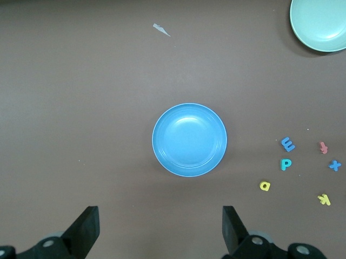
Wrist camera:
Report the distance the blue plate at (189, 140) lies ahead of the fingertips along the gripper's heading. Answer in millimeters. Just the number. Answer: 409
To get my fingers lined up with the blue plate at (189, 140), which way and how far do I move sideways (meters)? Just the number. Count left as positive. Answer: -0.051
